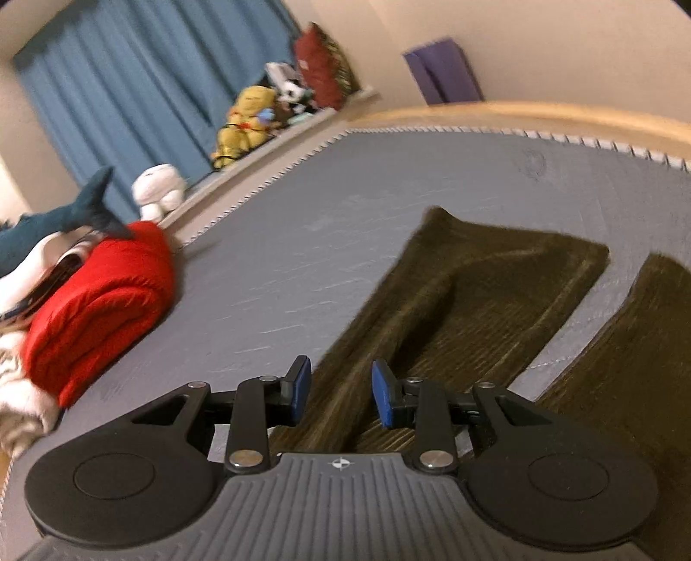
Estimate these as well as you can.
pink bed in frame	no
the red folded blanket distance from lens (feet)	2.1
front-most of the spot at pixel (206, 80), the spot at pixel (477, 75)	spot at pixel (477, 75)
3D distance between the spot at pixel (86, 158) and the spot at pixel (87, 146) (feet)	0.2
